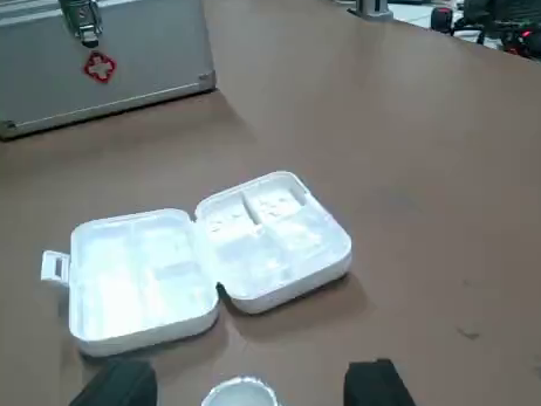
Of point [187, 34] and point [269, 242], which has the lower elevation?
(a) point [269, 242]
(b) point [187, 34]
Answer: a
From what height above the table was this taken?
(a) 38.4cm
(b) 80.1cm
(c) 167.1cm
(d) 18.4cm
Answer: d
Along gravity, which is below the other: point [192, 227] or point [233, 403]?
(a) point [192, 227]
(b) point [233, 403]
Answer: a
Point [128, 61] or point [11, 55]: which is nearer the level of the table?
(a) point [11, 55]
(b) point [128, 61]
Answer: b
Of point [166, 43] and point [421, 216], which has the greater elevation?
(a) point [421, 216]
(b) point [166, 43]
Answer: b
